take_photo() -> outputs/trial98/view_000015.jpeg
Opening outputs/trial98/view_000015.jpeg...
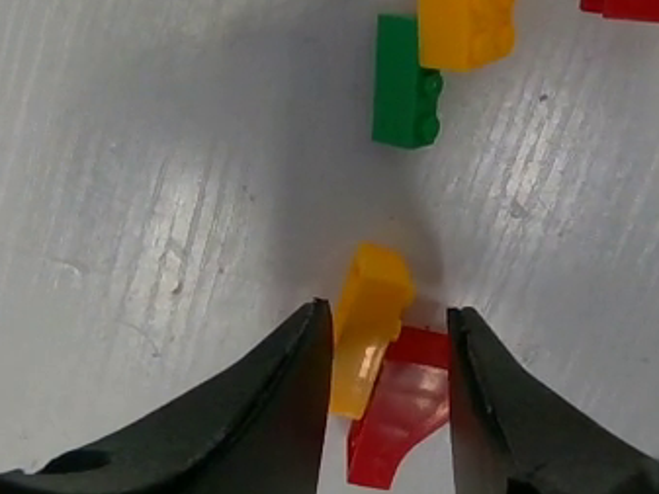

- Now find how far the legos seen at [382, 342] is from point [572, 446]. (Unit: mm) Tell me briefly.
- About 74 mm apart.
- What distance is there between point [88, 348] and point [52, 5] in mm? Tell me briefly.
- 71 mm or so.
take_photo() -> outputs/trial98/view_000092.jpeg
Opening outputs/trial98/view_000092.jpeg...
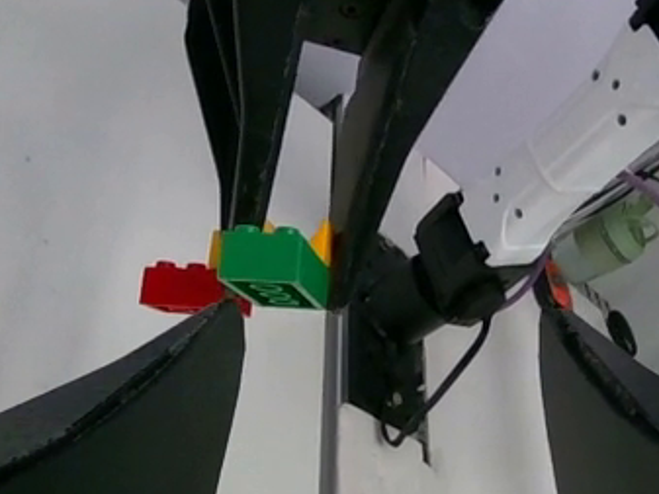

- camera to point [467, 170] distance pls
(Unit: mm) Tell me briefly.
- 916 mm, roughly.
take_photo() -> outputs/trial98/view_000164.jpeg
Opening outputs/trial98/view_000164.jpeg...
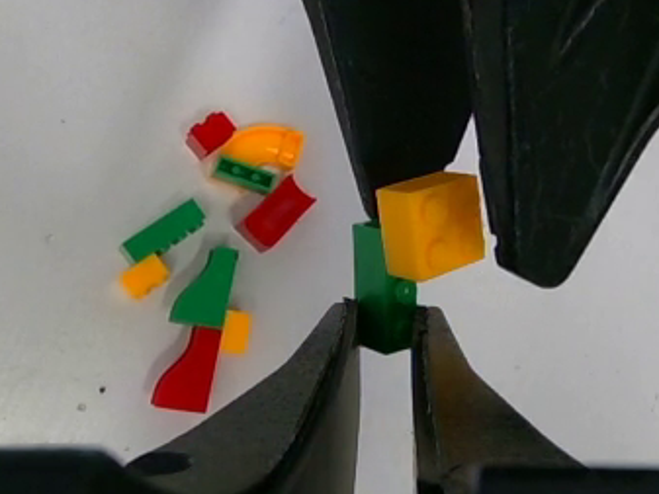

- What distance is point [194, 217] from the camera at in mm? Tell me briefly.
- I'd estimate 304 mm.
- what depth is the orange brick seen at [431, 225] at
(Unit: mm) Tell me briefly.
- 131 mm.
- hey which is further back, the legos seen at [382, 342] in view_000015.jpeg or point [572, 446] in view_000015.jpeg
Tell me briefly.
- Farther: the legos seen at [382, 342] in view_000015.jpeg
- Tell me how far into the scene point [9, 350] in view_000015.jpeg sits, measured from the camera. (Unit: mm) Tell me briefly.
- Maybe 172 mm.
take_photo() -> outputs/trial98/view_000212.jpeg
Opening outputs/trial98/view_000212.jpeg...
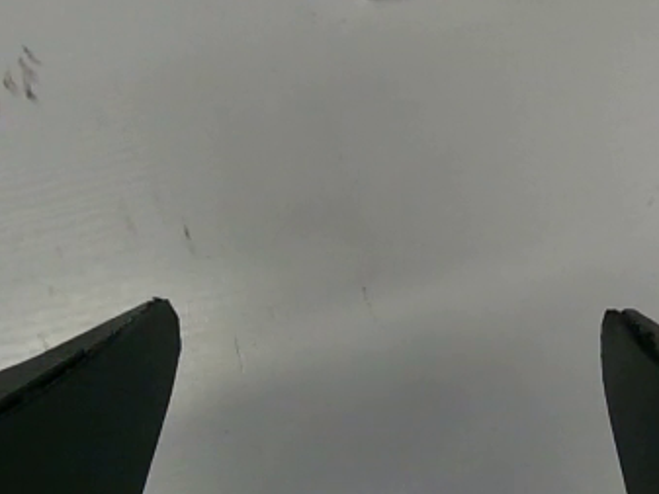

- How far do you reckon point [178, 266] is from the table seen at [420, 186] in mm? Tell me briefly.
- The distance is about 123 mm.
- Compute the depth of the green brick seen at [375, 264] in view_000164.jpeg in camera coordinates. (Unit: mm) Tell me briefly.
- Maybe 142 mm.
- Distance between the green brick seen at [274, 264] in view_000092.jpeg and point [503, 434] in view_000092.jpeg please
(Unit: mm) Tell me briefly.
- Best guess: 621 mm.
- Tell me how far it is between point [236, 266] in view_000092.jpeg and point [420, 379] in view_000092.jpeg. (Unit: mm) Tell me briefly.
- It's about 507 mm.
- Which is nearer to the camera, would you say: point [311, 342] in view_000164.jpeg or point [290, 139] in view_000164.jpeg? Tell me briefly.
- point [311, 342] in view_000164.jpeg
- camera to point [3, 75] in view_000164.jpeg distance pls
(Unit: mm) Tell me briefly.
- 303 mm, roughly.
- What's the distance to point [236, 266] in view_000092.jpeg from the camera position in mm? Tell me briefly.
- Its depth is about 165 mm.
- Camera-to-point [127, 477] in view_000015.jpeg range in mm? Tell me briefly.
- About 69 mm.
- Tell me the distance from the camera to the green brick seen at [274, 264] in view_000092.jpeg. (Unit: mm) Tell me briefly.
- I'd estimate 161 mm.
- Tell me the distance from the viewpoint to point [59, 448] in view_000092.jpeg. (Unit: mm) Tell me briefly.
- 83 mm or so.
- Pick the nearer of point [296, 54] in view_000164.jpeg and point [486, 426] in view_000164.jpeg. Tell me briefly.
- Point [486, 426] in view_000164.jpeg, by the look of it.
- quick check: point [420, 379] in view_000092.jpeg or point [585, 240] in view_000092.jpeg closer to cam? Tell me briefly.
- Point [420, 379] in view_000092.jpeg, I think.
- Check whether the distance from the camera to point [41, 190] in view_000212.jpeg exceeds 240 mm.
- Yes
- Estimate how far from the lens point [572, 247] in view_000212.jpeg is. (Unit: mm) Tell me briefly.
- Point [572, 247] in view_000212.jpeg sits about 386 mm away.
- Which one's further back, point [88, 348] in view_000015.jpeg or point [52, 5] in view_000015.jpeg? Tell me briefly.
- Point [88, 348] in view_000015.jpeg lies farther out.
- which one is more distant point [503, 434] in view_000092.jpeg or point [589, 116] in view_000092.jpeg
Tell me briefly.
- My answer is point [503, 434] in view_000092.jpeg.
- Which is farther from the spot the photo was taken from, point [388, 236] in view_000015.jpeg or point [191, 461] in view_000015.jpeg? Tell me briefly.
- Point [388, 236] in view_000015.jpeg is further away.
